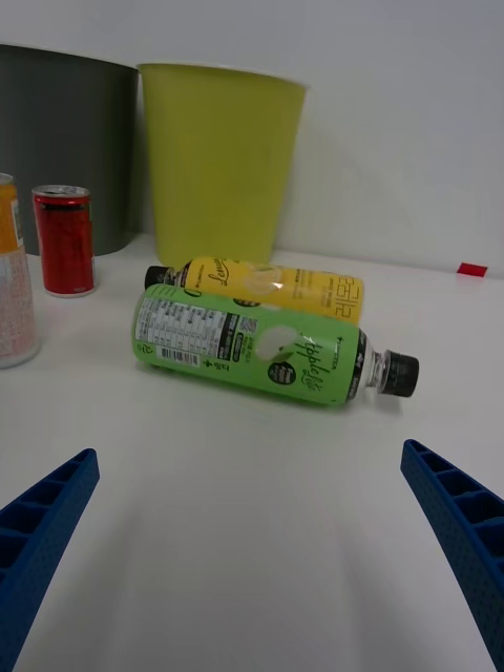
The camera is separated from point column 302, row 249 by 68 centimeters.
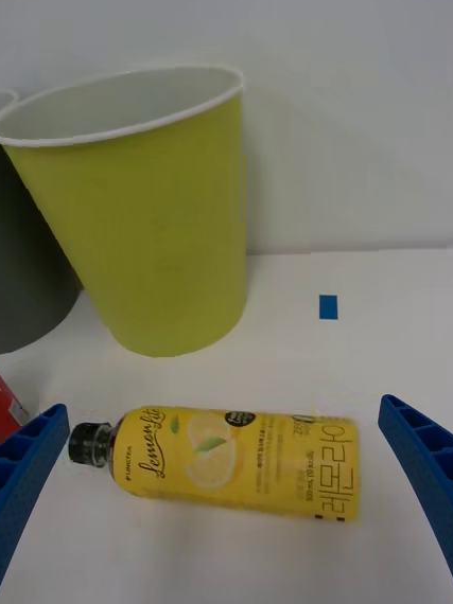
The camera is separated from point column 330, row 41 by 37 centimeters.
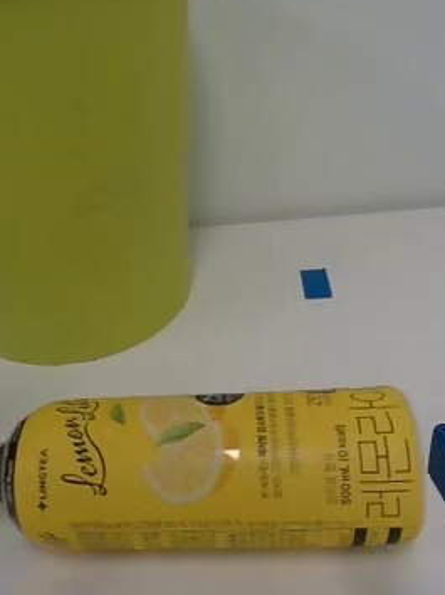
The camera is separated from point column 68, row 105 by 31 centimeters.
